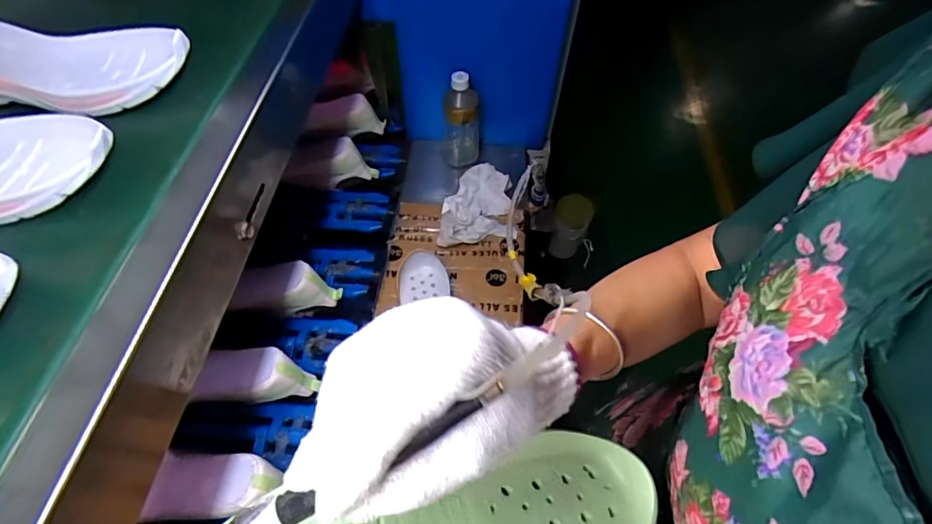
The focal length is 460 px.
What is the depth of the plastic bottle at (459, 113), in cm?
81.5
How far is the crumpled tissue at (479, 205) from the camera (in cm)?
82.1
